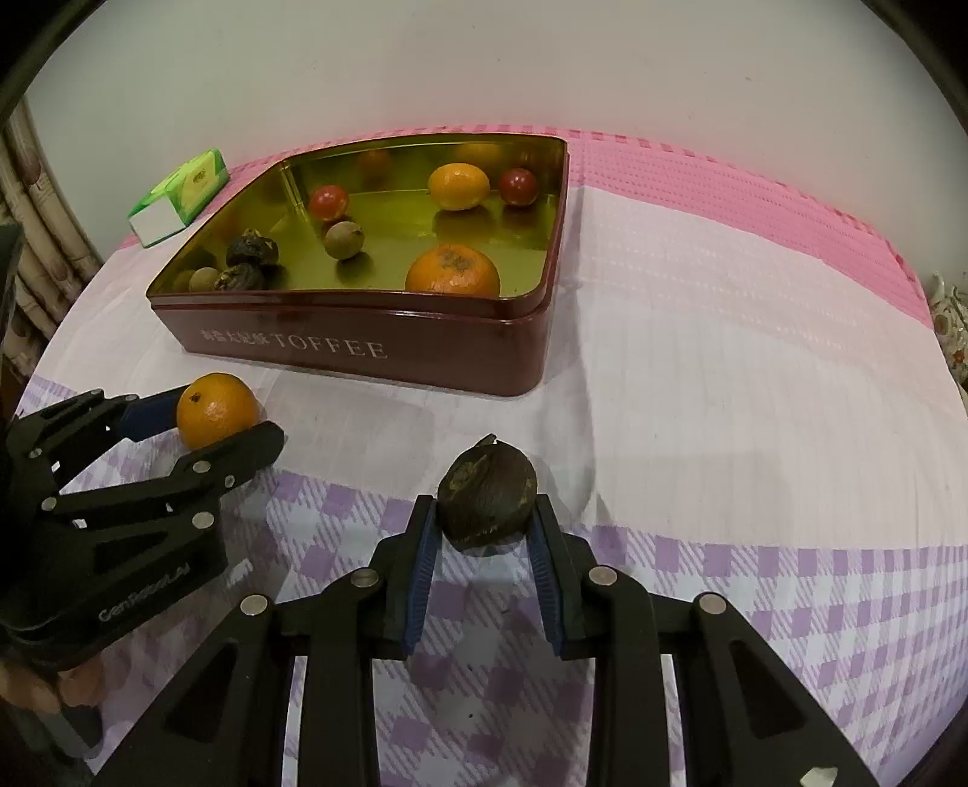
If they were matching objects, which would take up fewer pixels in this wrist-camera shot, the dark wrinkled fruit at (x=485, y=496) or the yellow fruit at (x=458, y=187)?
the yellow fruit
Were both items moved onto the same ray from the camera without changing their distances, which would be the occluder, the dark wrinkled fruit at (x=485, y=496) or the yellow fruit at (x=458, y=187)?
the dark wrinkled fruit
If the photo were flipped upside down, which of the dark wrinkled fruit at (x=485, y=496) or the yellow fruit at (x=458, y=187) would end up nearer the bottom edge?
the yellow fruit
